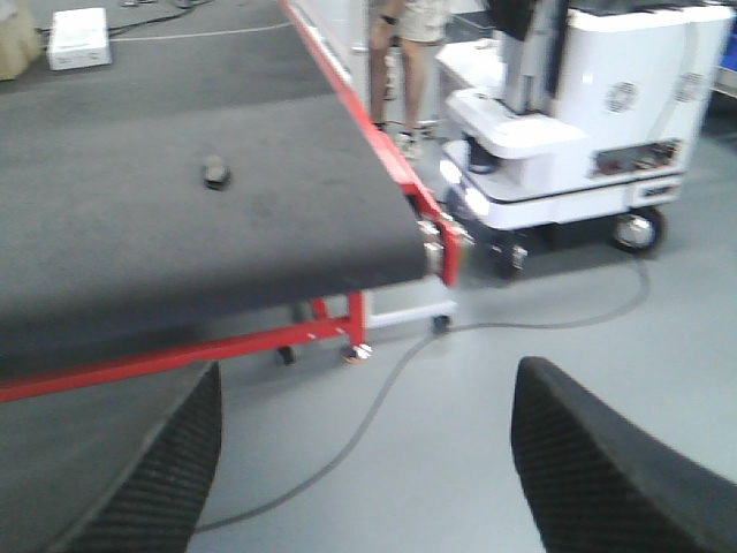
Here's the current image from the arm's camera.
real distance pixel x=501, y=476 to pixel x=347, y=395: 0.47 m
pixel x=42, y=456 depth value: 1.46 m
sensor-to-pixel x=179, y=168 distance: 0.97 m
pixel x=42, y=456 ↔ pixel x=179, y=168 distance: 0.96 m
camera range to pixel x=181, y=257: 0.76 m
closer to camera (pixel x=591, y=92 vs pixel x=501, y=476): pixel x=501, y=476
